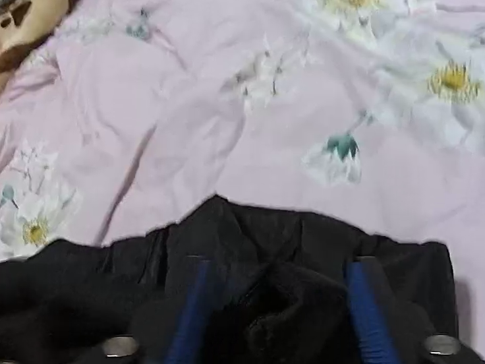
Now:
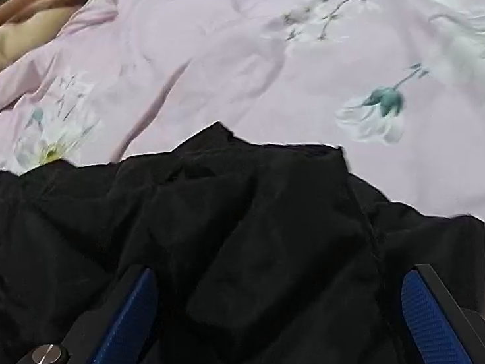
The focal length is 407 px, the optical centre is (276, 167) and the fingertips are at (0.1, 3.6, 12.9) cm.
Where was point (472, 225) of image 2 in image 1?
[439, 249]
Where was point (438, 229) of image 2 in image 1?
[415, 257]
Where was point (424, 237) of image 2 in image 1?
[406, 265]
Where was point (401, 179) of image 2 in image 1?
[369, 211]
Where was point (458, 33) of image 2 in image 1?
[396, 82]
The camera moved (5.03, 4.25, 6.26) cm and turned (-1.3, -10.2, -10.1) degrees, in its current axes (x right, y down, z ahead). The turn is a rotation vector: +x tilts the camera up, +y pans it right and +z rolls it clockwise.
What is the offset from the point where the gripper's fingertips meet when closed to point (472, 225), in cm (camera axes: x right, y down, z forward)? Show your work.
In image 1: (439, 249)
Lens distortion: too large to triangulate
Estimated depth ≈ 15.9 cm
Right of the camera ≈ 8.4 cm
Down from the camera ≈ 2.5 cm
From the fingertips = (right, down, depth) − fingertips = (8.4, 2.5, 15.9) − (0.1, 3.6, 12.9) = (8.3, -1.1, 3.0) cm
If I closed now, would that point be between the fingertips? no
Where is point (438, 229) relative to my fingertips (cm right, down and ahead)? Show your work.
In image 1: (415, 257)
Lens distortion: too large to triangulate
Estimated depth ≈ 16.1 cm
Right of the camera ≈ 6.8 cm
Down from the camera ≈ 2.6 cm
From the fingertips = (right, down, depth) − fingertips = (6.8, 2.6, 16.1) − (0.1, 3.6, 12.9) = (6.7, -1.0, 3.2) cm
If I closed now, would that point be between the fingertips? no
